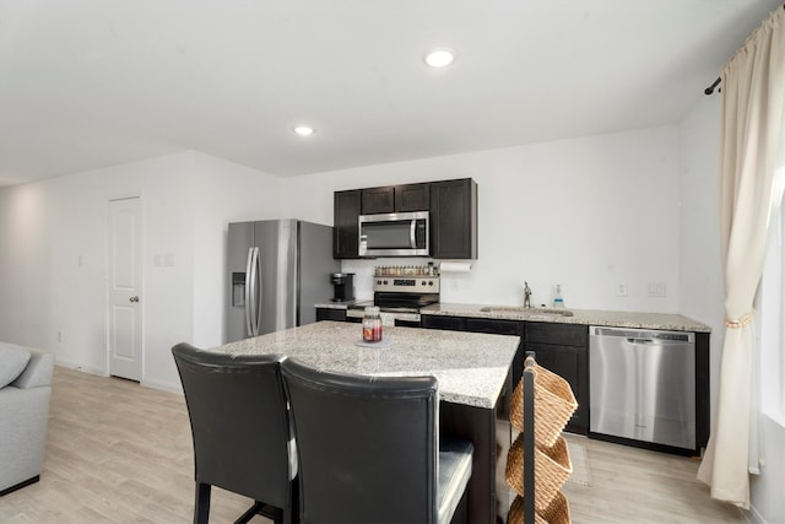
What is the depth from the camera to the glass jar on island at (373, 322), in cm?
190.8
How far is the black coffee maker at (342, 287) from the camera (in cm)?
414.8
